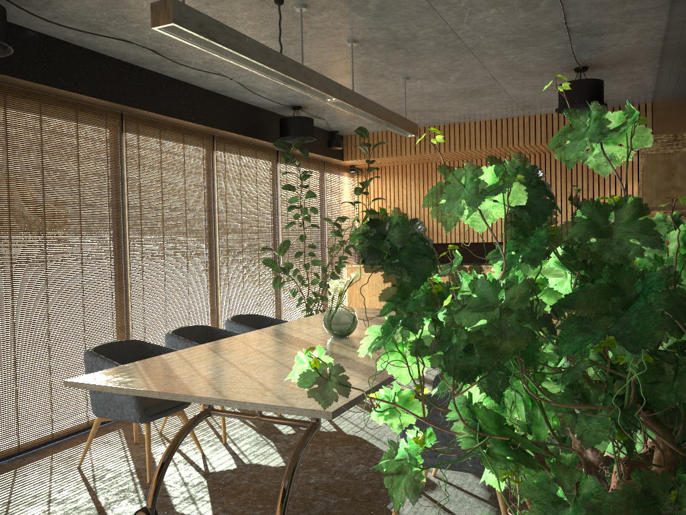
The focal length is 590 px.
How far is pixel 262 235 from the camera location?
826cm

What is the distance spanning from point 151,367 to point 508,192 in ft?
11.6

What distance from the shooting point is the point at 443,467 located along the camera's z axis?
3384mm

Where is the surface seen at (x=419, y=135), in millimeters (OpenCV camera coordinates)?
(1209, -1934, 9448)

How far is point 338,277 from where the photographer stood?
357 inches

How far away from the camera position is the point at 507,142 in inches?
350

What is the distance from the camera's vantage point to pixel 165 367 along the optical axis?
3.91 meters

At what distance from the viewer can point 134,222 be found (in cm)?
611

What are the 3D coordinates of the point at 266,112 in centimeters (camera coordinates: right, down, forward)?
(-102, -193, 791)

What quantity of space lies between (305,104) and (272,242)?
2.00m

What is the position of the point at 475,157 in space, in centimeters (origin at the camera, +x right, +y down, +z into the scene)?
(222, -167, 990)

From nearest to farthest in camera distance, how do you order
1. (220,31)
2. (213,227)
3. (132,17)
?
(220,31), (132,17), (213,227)

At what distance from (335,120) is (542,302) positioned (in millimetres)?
8324

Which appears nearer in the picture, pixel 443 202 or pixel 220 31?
pixel 443 202

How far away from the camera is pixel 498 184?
84cm

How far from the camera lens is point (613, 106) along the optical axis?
8.25 metres

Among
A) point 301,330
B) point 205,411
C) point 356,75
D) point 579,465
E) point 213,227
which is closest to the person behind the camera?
point 579,465

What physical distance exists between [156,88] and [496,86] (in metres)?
3.84

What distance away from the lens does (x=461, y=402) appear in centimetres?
90

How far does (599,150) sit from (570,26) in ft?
15.6

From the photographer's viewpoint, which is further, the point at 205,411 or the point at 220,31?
the point at 205,411

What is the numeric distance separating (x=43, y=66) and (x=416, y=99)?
14.2 ft

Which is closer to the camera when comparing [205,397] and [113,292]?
[205,397]
